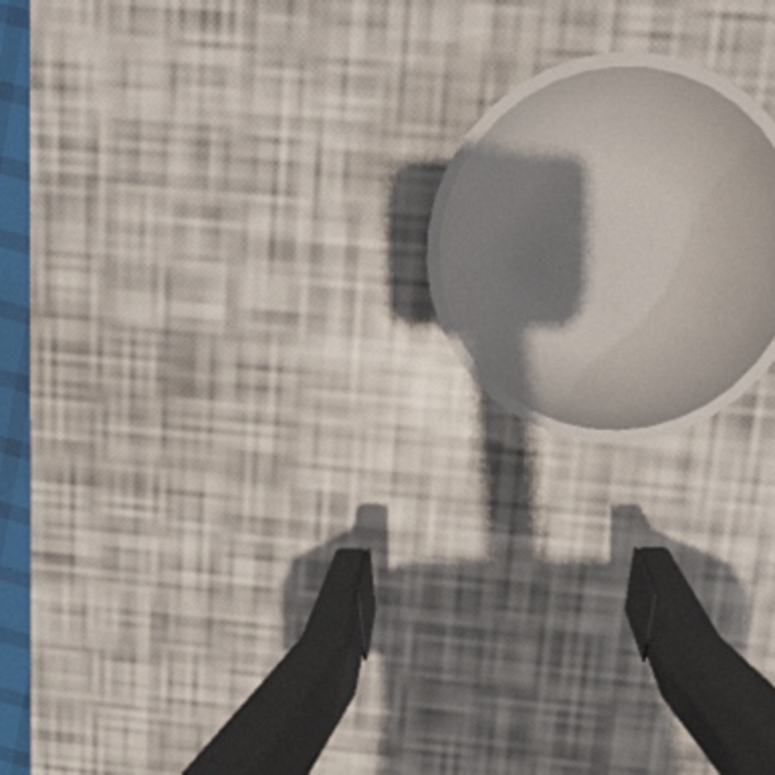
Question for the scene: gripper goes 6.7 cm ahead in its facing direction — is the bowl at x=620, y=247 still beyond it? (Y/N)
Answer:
N
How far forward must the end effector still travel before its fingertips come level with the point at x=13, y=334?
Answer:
4.8 cm in the pointing direction.
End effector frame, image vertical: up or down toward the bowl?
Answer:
Move up in the image.
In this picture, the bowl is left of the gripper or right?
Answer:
Right, judging by the image.
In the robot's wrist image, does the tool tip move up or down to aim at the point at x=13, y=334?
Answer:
Needs to go up.
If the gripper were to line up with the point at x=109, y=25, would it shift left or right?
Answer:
My answer: left.
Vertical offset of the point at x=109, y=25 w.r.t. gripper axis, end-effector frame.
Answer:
I'd say 13.0 cm up.
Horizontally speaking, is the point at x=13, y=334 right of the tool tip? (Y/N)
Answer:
N
